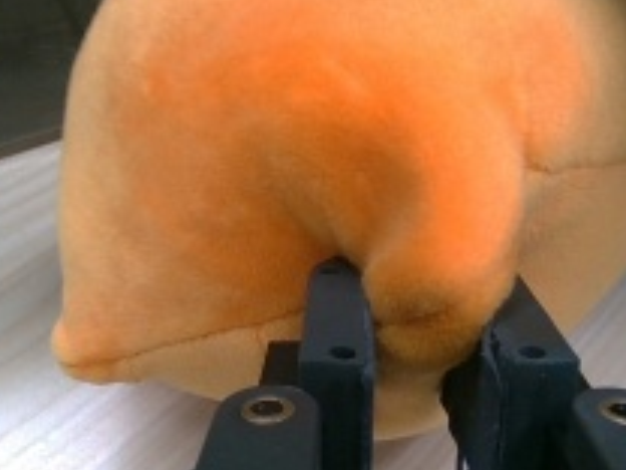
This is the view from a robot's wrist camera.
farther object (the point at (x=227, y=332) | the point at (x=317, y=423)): the point at (x=227, y=332)
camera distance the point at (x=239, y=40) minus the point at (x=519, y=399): 4 centimetres
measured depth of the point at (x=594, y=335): 20 centimetres
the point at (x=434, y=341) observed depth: 9 centimetres
